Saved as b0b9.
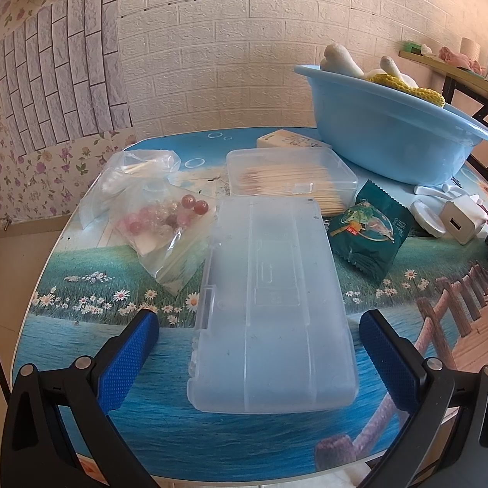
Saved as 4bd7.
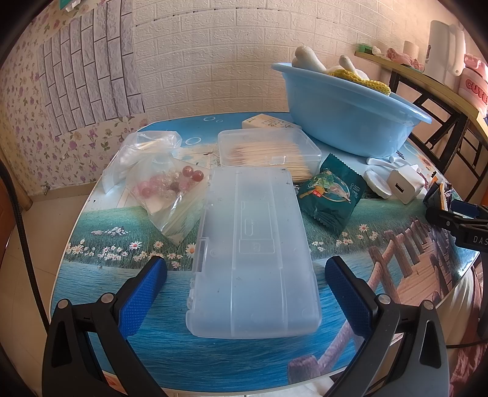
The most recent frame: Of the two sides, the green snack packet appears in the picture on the right.
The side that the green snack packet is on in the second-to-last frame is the right.
